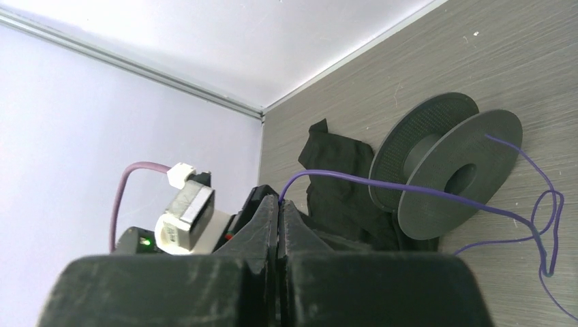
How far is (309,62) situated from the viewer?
0.85 metres

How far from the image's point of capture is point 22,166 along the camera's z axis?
0.72 meters

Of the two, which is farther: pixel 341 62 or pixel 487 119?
pixel 341 62

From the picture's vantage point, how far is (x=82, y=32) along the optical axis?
2.671ft

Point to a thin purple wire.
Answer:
(382, 182)

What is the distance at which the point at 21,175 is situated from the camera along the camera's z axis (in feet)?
2.36

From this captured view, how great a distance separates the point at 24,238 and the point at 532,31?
1.10 m

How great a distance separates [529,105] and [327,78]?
1.648ft

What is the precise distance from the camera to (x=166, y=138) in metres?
0.95

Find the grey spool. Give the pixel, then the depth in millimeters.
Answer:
(450, 170), 358 millimeters

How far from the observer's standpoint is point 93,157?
2.676 feet

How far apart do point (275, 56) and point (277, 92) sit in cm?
18.5

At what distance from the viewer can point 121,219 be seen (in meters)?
0.83

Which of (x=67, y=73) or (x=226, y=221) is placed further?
(x=67, y=73)

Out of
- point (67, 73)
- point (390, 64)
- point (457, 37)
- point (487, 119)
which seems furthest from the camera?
point (67, 73)

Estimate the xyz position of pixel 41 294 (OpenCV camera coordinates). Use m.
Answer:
(-0.587, 0.307, 0.703)

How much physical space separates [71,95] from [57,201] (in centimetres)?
29.7

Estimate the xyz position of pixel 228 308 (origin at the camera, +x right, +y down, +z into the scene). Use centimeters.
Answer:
(-0.6, 1.6, 3.2)

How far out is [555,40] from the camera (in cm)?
41.8
